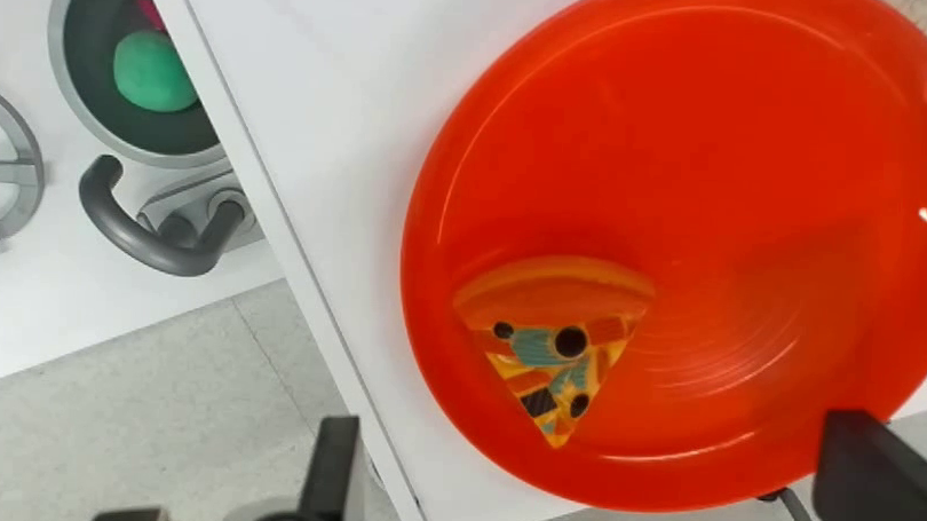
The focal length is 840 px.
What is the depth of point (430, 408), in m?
0.313
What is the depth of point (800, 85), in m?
0.256
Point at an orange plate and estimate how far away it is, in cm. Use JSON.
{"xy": [720, 134], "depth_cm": 26.5}
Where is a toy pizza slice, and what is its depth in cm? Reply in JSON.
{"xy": [552, 309], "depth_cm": 27.3}
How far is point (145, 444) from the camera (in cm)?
133.2
